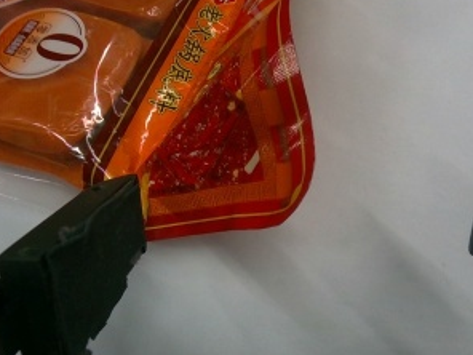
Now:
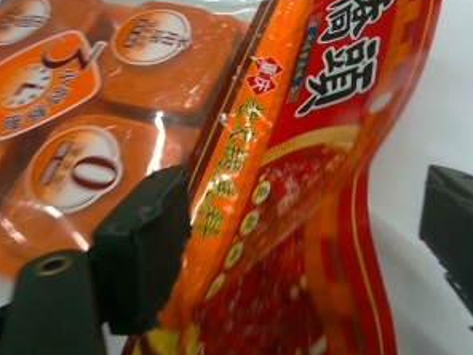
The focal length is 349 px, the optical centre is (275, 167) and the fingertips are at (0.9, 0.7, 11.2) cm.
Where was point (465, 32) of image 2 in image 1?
out of view
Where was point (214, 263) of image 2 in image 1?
[170, 129]
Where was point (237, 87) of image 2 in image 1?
out of view
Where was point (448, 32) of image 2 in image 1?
out of view
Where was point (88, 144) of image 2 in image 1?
[56, 24]
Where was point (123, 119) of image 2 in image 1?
[89, 13]
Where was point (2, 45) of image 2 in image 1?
out of view
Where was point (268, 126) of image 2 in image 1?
[225, 29]
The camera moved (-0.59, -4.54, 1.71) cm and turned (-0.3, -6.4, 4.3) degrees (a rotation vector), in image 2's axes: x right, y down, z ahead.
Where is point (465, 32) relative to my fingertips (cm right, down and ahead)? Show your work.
Same point in image 1: out of view, so can't triangulate
Depth ≈ 16.7 cm
Right of the camera = (x - centre x) * depth / focal length = (465 - 275) * 16.7 / 349 = 9.1 cm
Down from the camera = (y - centre y) * depth / focal length = (32 - 167) * 16.7 / 349 = -6.5 cm
From the fingertips = (right, down, depth) - fingertips = (9.1, -6.5, 16.7) - (0.9, 0.7, 11.2) = (8.2, -7.2, 5.5) cm
Between the fingers? no
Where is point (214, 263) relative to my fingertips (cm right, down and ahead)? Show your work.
Same point in image 1: (170, 129)
Lens distortion: small
Corrected for the turn = (170, 129) rotated by (0.3, 6.4, -4.3) degrees = (209, 135)
Shift in y = 135 - 263 = -128 px
Pixels from centre = 135 - 167 = -32 px
Depth = (focal length * move down - pixels from centre * move ahead) / shift = (349 * (-4.54) - (-32) * 1.71) / (-128) = (-1584.46 - (-54.72)) / (-128) = -1529.74 / (-128) = 12.0 cm
Right of the camera = (x - centre x) * depth / focal length = (214 - 275) * 12.0 / 349 = -2.1 cm
Down from the camera = (y - centre y) * depth / focal length = (263 - 167) * 12.0 / 349 = 3.3 cm
From the fingertips = (right, down, depth) - fingertips = (-2.1, 3.3, 12.0) - (0.9, 0.7, 11.2) = (-3.0, 2.6, 0.8) cm
Between the fingers? no
